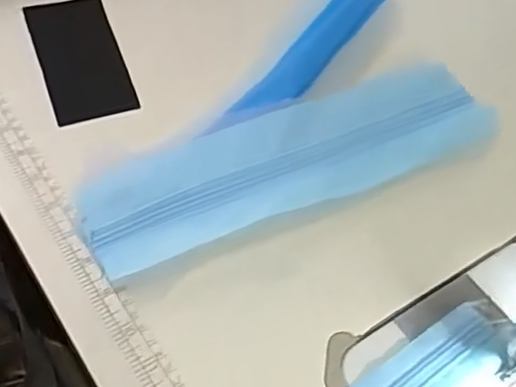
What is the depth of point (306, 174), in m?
0.40
